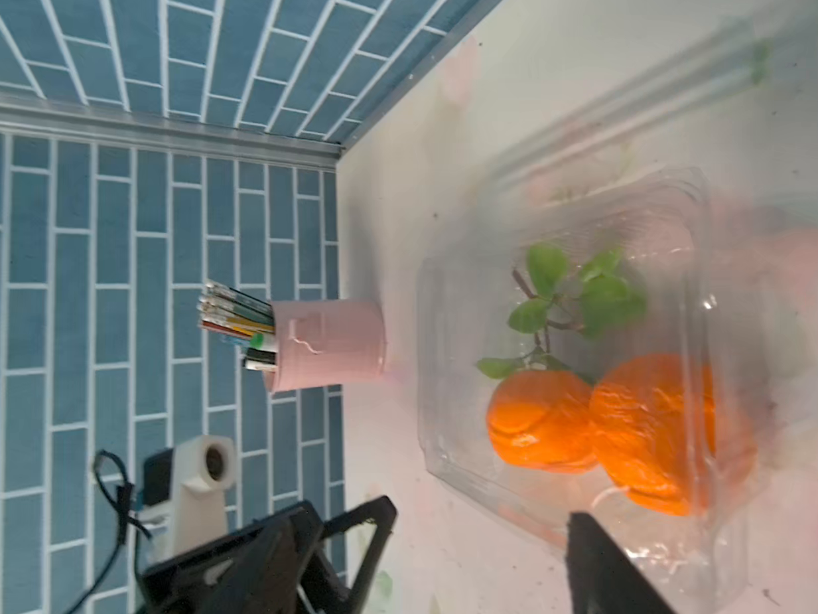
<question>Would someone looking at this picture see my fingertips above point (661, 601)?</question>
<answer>Yes</answer>
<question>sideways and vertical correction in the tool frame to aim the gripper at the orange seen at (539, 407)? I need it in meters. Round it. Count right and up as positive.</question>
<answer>(0.06, -0.06)</answer>
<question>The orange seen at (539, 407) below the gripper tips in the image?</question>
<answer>No</answer>
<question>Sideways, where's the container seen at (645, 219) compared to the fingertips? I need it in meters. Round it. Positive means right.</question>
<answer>0.11</answer>
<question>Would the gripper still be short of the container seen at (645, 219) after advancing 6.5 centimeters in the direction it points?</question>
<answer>Yes</answer>
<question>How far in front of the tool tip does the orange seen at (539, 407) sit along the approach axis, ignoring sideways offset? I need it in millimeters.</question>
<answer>102</answer>
